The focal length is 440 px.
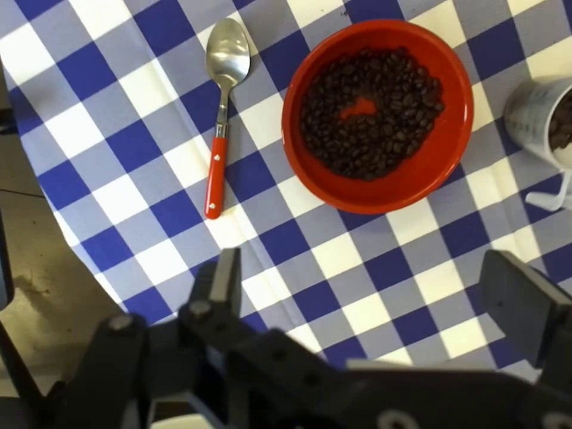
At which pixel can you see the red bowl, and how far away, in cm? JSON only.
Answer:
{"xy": [457, 114], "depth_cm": 38.5}

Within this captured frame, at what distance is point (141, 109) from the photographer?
42.6 cm

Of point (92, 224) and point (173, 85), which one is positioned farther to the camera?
point (92, 224)

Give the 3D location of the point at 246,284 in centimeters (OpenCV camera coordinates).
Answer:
(-4.4, 7.9, 49.3)

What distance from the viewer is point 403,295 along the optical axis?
1.631 feet

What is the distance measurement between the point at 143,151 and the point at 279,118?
0.14 m

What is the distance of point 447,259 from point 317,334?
170 mm

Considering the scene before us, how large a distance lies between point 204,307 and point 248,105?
341 millimetres

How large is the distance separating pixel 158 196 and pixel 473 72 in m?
0.33

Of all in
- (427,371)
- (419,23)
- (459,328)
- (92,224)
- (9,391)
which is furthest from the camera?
(9,391)

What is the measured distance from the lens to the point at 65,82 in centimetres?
41.4

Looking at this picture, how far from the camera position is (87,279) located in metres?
1.41

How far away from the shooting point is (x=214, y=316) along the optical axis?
11.1cm

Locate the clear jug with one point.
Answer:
(533,122)

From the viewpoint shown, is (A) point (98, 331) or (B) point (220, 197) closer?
(A) point (98, 331)

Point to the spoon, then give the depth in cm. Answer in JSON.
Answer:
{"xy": [220, 161], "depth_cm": 43.5}

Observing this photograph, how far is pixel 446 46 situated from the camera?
34.8 centimetres

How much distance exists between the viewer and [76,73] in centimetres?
41.2

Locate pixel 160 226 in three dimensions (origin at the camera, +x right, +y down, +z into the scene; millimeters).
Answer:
(-136, 13, 470)

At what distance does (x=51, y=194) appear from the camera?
454 millimetres
